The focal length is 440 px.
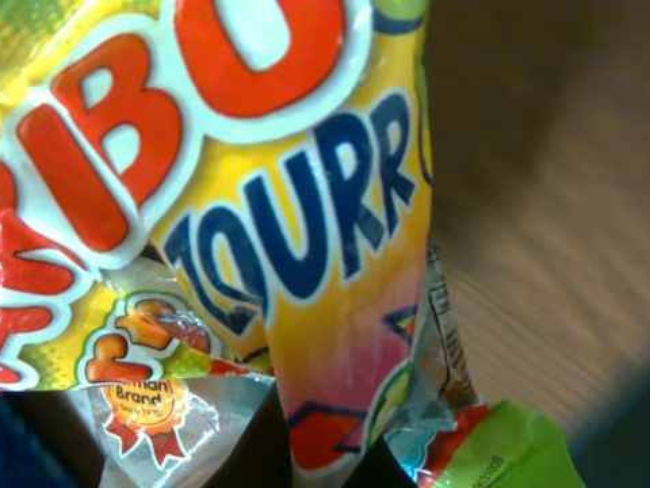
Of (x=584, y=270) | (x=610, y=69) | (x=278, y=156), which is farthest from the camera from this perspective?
(x=584, y=270)

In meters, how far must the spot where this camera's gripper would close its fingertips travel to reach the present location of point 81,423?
0.13

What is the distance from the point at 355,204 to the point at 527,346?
14.0 centimetres

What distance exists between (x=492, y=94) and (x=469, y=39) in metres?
0.02

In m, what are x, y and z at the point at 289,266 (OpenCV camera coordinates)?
(-0.005, 0.003, 0.062)

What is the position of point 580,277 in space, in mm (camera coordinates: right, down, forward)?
(93, 12, 162)

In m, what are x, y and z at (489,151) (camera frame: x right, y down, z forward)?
(0.053, -0.030, 0.145)

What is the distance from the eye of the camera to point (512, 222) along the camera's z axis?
0.504 feet

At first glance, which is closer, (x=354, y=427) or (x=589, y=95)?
(x=354, y=427)

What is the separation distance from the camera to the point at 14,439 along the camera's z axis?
15.8 cm

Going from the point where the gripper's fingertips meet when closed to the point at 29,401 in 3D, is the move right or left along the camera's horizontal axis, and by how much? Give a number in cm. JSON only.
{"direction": "left", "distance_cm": 11.4}

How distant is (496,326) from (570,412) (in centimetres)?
5.6

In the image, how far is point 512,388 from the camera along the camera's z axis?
0.18 m

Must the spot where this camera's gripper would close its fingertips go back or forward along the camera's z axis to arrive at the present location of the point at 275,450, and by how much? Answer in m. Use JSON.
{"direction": "back", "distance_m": 0.031}

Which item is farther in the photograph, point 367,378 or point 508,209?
point 508,209

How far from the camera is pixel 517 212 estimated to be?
0.15 meters

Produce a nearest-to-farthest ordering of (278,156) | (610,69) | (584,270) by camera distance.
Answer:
(278,156), (610,69), (584,270)

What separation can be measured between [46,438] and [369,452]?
0.17 m

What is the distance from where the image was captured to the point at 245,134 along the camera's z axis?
0.197ft

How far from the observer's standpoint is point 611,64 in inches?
5.37

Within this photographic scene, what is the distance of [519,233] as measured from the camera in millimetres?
155

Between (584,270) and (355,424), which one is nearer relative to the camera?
(355,424)

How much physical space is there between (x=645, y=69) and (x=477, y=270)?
0.262ft

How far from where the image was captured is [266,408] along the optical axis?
0.255 feet

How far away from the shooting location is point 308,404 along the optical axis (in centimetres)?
6.3

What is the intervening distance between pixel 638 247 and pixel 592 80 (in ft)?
0.20

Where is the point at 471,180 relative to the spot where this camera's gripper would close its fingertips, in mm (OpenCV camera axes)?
(53, -55, 53)
